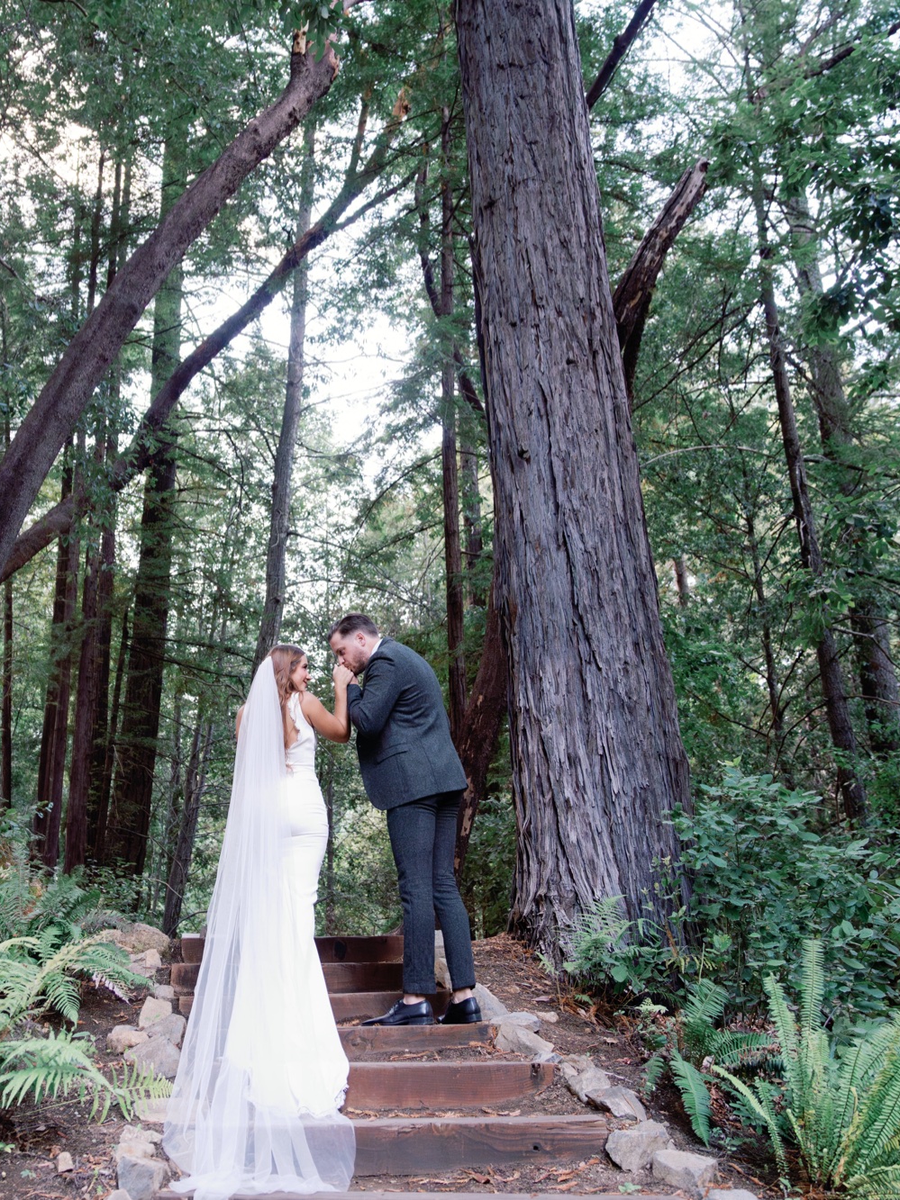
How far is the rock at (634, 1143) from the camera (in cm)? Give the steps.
Endpoints: (610, 1158), (667, 1131)
Real size ≈ 24.6 cm
Apparent size = √((667 - 610)² + (1158 - 1131)²) = 63 px
Focal length ≈ 940 px
Depth = focal length · real size / apparent size = 940 · 24.6 / 63 = 367.0 cm
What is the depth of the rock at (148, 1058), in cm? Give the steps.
Endpoints: (123, 1057), (179, 1057)
Real size ≈ 26.1 cm
Apparent size = 179 - 123 = 56 px
Depth = focal length · real size / apparent size = 940 · 26.1 / 56 = 438.1 cm
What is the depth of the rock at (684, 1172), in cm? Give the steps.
Endpoints: (651, 1162), (716, 1178)
Real size ≈ 24.4 cm
Apparent size = √((716 - 651)² + (1178 - 1162)²) = 67 px
Depth = focal length · real size / apparent size = 940 · 24.4 / 67 = 342.3 cm
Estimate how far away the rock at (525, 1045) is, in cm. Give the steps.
Endpoints: (495, 1036), (558, 1057)
Real size ≈ 32.2 cm
Apparent size = √((558 - 495)² + (1057 - 1036)²) = 66 px
Depth = focal length · real size / apparent size = 940 · 32.2 / 66 = 458.6 cm
